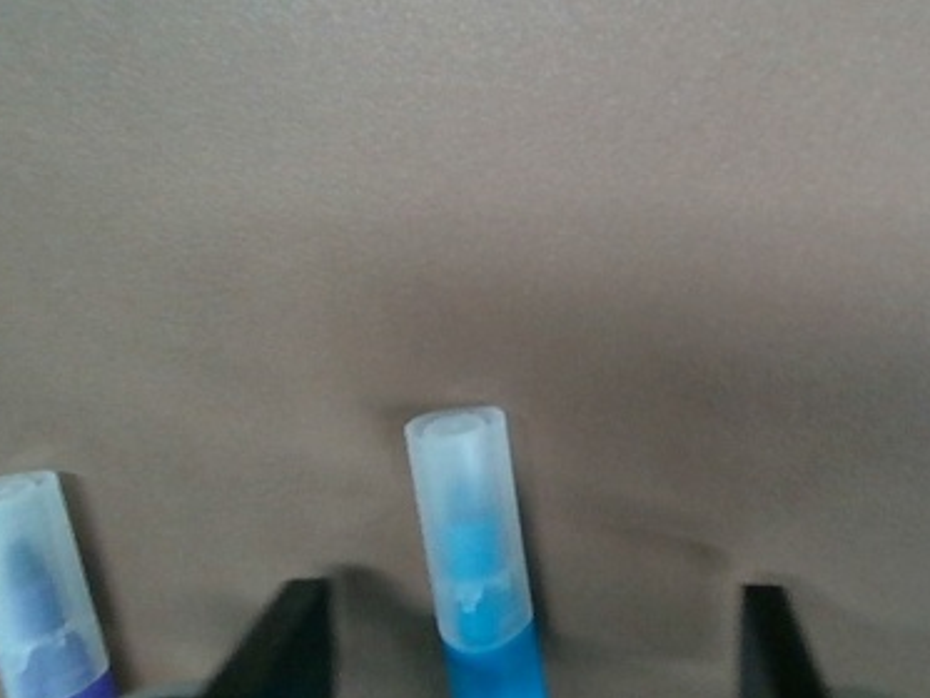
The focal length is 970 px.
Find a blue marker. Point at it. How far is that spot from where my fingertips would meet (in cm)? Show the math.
Where the fingertips would meet: at (543, 629), depth ≈ 16.4 cm
Blue marker: at (460, 454), depth ≈ 15.0 cm
Forward = object depth − fingertip depth = 15.0 − 16.4 = -1.4 cm
Right of the fingertips ≈ -1.2 cm
Down from the fingertips ≈ -3.2 cm
Distance = √(forward² + right² + down²) = √((-1.4)² + (-1.2)² + (-3.2)²) = 3.7 cm
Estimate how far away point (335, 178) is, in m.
0.149
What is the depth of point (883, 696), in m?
0.164
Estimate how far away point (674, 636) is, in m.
0.163
